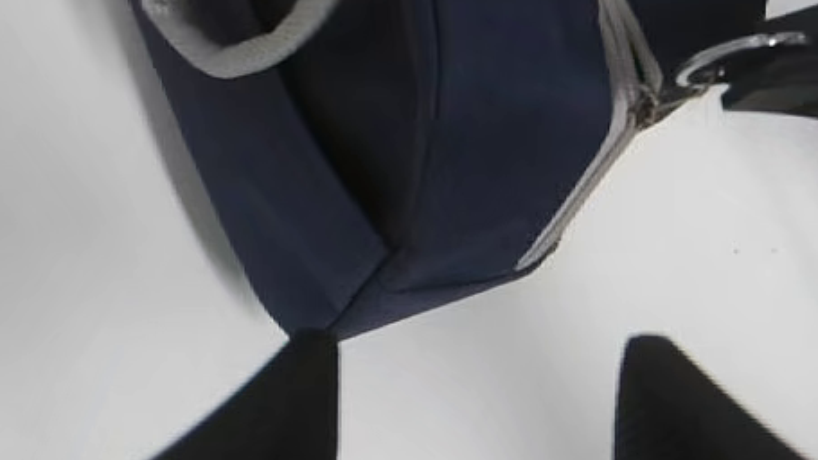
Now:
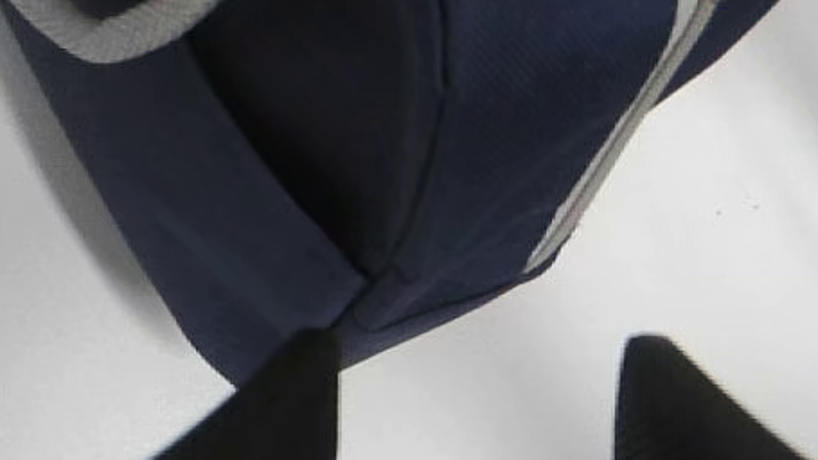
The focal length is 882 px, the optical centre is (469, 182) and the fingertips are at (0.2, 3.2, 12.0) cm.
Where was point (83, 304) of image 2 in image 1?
[182, 270]
